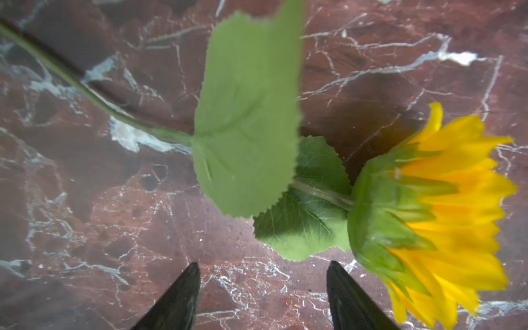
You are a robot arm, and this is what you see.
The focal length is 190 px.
Q1. Drag the ruffled yellow pompom flower at [450, 259] horizontally toward the nearest side edge of the frame. Which of its sides is at the back, left or right?
A1. Left.

Q2. With focus locked on the leaf at [316, 227], does the ruffled yellow pompom flower at [450, 259] sit behind the focus or in front of the focus?
A2. In front of the focus.

Q3. Suppose a tracker confused the two and placed the ruffled yellow pompom flower at [450, 259] at the leaf at [316, 227]'s location. In the image, is its error toward the right or left?
A3. Left.

